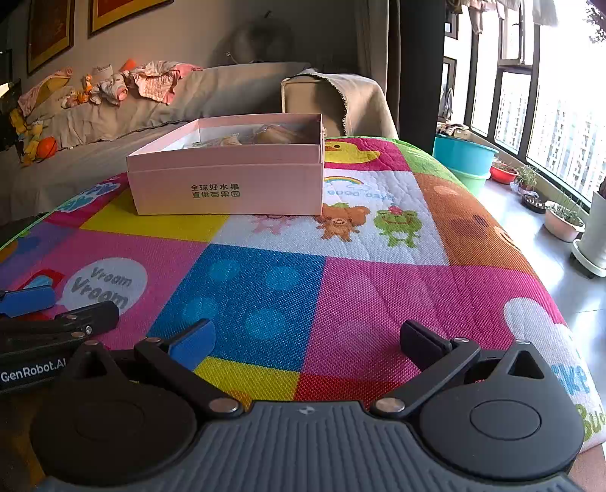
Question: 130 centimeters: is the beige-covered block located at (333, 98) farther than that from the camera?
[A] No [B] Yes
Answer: [A] No

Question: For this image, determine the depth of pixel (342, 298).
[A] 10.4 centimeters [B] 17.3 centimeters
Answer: [B] 17.3 centimeters

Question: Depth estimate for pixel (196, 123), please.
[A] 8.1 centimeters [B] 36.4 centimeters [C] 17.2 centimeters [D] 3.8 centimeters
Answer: [B] 36.4 centimeters

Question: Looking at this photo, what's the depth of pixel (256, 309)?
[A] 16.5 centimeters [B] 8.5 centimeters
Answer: [A] 16.5 centimeters

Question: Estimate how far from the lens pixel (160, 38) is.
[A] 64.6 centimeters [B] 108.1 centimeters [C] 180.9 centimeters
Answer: [B] 108.1 centimeters

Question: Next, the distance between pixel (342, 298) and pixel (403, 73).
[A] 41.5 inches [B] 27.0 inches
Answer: [A] 41.5 inches

